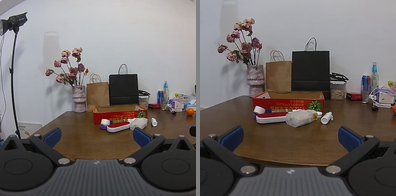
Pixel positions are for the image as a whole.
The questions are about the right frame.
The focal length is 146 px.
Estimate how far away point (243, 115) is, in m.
0.629
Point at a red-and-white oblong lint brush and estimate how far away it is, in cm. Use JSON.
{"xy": [271, 117], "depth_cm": 53.2}
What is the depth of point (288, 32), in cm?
105.1
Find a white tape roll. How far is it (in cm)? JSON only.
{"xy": [257, 109], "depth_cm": 58.0}
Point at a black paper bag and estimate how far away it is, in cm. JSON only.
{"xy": [310, 70], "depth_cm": 95.3}
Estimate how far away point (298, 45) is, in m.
1.051
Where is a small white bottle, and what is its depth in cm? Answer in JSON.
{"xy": [326, 117], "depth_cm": 52.4}
